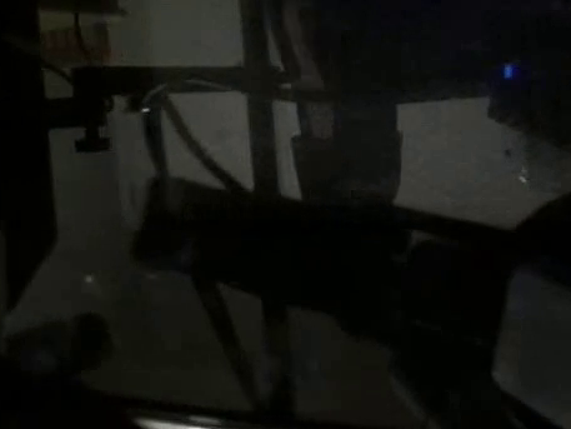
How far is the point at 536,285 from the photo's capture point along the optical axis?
16.2 cm

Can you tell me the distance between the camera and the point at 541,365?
0.525 feet

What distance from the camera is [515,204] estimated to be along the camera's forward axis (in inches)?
6.93

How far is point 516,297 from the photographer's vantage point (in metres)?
0.169
